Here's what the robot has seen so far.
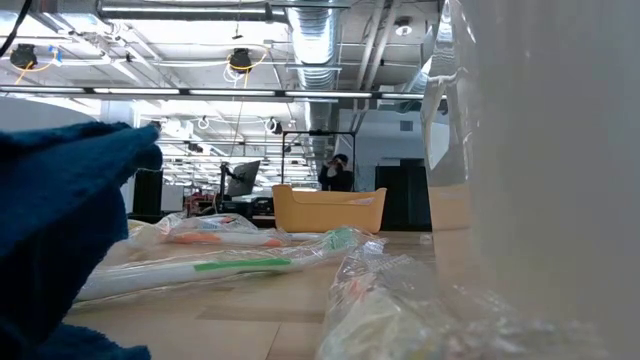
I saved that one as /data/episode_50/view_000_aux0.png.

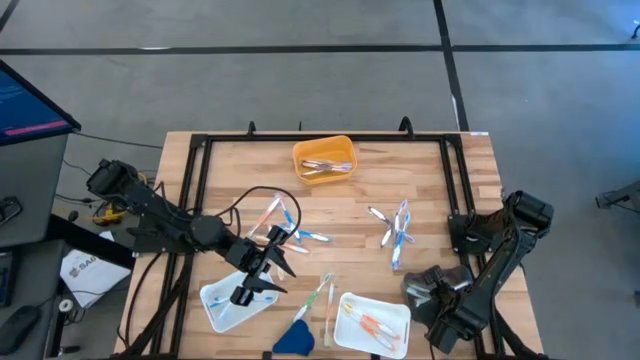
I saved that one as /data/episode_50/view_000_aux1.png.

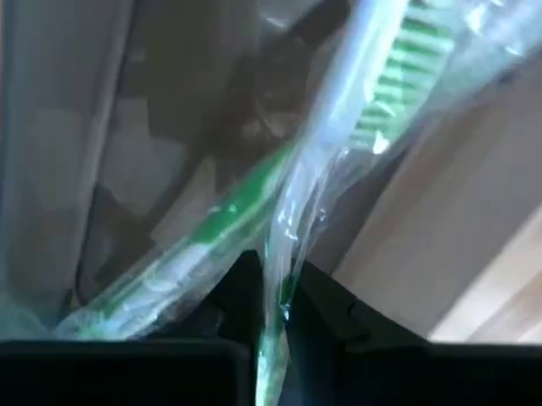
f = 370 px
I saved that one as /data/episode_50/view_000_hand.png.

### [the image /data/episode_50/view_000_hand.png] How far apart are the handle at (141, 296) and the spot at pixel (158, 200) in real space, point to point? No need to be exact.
Approx. 4 centimeters.

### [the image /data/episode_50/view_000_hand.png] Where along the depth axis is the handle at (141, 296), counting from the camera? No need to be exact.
Approx. 15 centimeters.

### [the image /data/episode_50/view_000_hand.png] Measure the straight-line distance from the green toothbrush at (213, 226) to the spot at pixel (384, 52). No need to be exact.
Approx. 9 centimeters.

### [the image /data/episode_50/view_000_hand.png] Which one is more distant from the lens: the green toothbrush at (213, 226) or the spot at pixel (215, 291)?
The green toothbrush at (213, 226).

